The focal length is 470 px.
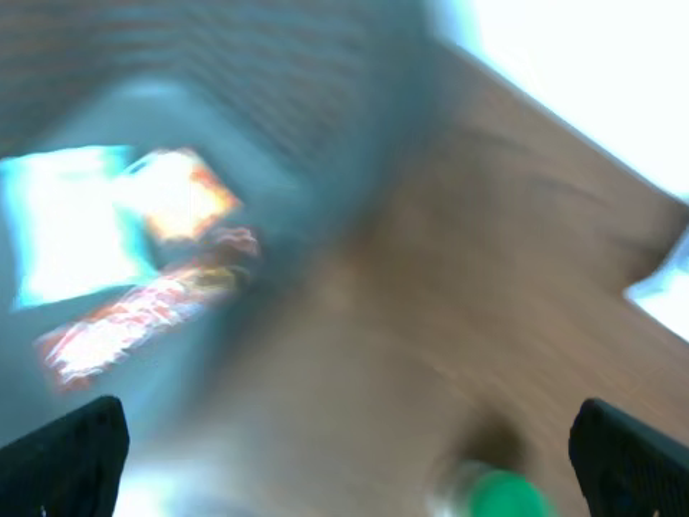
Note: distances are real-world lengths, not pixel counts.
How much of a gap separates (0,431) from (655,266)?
25.89 inches

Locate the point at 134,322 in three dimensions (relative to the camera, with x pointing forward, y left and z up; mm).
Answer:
(379, 172, -52)

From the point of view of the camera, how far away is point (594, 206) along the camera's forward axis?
543 millimetres

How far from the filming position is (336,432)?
42.4cm

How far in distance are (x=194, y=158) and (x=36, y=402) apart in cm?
24.2

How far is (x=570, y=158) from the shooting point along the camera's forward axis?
1.821ft

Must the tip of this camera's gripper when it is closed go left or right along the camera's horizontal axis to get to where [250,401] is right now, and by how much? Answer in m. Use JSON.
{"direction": "left", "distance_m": 0.084}

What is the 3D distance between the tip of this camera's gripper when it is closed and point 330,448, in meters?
0.35

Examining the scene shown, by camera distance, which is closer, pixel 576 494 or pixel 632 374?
pixel 576 494

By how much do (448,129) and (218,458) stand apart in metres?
0.42

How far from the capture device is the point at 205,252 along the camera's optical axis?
41.9 cm

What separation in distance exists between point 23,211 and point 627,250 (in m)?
0.62

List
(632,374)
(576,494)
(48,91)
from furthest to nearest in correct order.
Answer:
(632,374)
(576,494)
(48,91)

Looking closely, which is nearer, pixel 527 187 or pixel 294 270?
pixel 294 270

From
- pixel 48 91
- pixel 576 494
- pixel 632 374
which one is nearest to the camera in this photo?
pixel 48 91

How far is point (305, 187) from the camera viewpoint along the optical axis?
0.49m

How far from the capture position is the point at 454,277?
48.7cm

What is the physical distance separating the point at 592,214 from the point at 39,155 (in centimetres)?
57.6

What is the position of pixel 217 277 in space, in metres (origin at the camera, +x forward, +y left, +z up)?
(0.420, 0.114, -0.017)

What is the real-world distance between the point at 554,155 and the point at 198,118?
404 millimetres

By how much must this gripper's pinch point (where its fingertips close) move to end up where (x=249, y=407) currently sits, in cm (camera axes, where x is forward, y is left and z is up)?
(32.1, 8.4, -9.9)

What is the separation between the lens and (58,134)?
1.388 ft

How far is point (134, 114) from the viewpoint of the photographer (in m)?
0.44

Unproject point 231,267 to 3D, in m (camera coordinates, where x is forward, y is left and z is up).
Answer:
(0.434, 0.105, -0.009)

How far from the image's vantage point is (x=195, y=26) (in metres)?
0.47

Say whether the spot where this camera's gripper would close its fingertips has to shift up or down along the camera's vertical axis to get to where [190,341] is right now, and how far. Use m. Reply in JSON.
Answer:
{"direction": "down", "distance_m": 0.041}

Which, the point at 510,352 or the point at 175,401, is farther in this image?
the point at 510,352
